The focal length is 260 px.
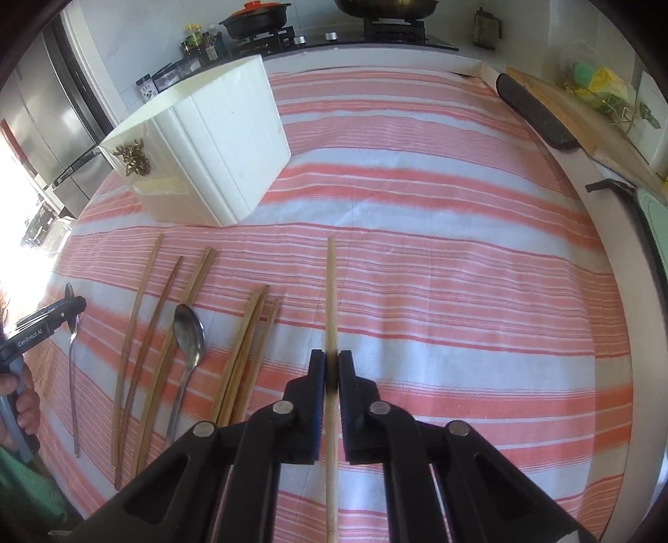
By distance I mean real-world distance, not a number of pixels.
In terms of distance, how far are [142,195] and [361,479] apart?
274 mm

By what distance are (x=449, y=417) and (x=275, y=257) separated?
16.0 cm

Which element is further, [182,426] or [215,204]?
[215,204]

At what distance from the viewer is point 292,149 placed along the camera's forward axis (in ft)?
0.835

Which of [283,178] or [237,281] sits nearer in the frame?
[237,281]

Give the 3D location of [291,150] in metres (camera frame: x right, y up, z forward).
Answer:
(-0.043, 0.154, 0.254)

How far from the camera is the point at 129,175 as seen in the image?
145mm

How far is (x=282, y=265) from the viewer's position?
0.184 metres

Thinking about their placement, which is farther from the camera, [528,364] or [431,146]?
[431,146]

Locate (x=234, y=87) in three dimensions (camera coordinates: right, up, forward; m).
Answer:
(-0.068, 0.144, 0.132)

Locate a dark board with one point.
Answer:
[534,112]

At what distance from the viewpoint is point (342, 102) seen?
0.306 metres

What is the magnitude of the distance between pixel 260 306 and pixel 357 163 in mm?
160

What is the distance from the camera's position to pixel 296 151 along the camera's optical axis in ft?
0.822

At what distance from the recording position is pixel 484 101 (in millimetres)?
294

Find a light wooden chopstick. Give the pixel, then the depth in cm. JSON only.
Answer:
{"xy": [331, 292], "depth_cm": 14.1}

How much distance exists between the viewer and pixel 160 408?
144 millimetres

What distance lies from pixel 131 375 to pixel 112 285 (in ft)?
0.392

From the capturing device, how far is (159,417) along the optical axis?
14.1 cm
